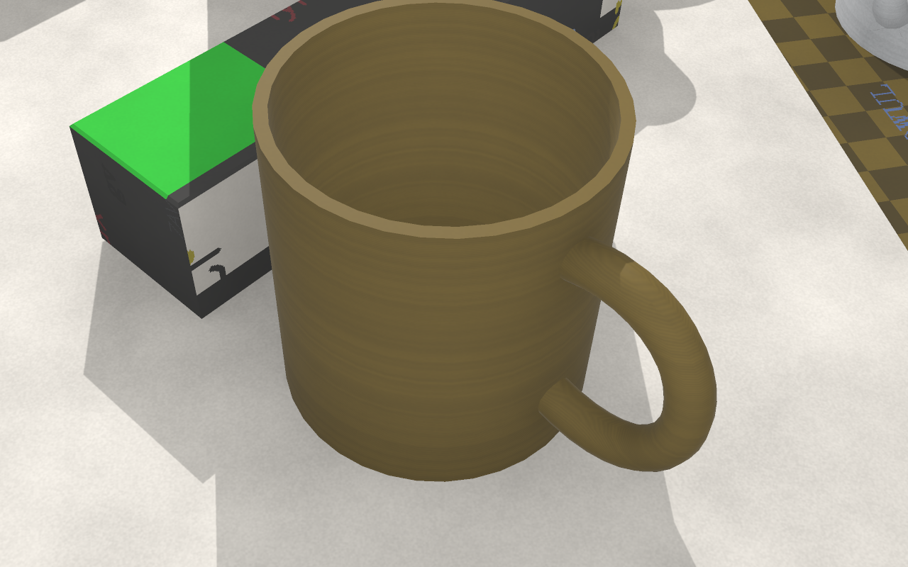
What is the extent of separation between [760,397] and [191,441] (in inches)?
5.50

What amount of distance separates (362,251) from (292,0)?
20.8 centimetres

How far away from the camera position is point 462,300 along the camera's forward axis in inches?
8.05

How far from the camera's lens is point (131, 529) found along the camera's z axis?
24.1 cm

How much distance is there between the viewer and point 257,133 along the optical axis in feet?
0.686

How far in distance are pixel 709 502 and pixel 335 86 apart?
5.05 inches

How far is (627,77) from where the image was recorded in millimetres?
357

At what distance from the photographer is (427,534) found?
242mm

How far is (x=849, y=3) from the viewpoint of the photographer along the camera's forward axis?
0.376 m

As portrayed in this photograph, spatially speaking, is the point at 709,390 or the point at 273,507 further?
the point at 273,507

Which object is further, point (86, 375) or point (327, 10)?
point (327, 10)

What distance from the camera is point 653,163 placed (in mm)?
329

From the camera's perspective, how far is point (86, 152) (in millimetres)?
271

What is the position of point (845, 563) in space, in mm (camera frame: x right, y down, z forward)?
(87, 62, 241)

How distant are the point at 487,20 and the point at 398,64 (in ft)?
0.077

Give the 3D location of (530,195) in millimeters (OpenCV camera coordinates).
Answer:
(19, -22, 273)

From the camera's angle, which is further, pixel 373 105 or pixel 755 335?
pixel 755 335
